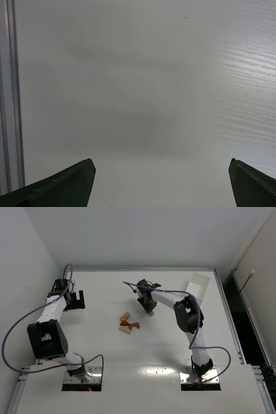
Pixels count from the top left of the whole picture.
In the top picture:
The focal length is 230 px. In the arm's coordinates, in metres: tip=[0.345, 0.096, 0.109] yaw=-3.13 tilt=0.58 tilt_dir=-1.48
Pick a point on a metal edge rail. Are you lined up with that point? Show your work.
Metal edge rail: pixel (2, 83)
Where the gripper would land: (169, 125)
Gap right in the image ≈ -0.177 m
Gap up in the image ≈ 0.047 m
Image right, in the arm's axes = (cos(yaw), sin(yaw)) = (cos(-3.13), sin(-3.13)) = (-1.000, -0.012)
Image up, in the arm's axes = (-sin(yaw), cos(yaw)) = (0.012, -1.000)
Move = gap right · image right + gap up · image up = -0.177 · (-1.000, -0.012) + 0.047 · (0.012, -1.000) = (0.178, -0.045) m
Target = tip + move = (0.345, 0.096) + (0.178, -0.045) = (0.523, 0.051) m
Distance to move = √(0.178² + (-0.045)²) = 0.184 m
Lined up (within 0.02 m)? 0.184 ≥ 0.02, so no
